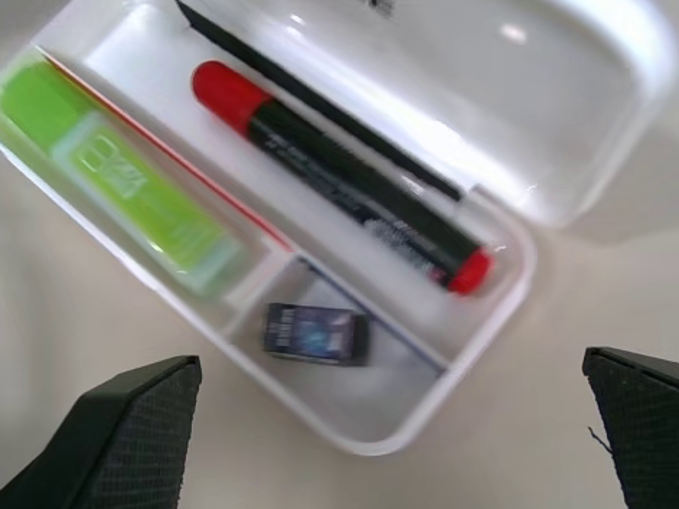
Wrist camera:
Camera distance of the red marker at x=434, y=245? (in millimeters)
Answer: Roughly 179 millimeters
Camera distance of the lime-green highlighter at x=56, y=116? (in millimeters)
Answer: Roughly 202 millimeters
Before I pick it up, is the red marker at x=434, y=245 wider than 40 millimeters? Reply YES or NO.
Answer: NO
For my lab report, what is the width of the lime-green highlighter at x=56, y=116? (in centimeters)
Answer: Roughly 2.3 centimeters
